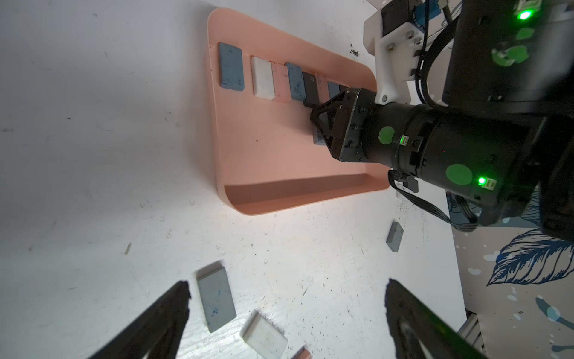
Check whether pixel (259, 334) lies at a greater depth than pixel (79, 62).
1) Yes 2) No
1)
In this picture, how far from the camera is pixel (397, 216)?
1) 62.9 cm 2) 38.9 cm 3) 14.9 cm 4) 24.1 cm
2)
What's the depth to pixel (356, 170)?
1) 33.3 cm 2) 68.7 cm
1)
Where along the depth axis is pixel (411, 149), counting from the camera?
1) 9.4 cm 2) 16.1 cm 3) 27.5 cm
2)
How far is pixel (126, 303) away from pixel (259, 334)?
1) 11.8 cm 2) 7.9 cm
1)
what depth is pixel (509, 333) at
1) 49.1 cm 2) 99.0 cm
1)
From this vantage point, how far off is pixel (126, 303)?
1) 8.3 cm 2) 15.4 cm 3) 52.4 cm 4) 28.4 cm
2)
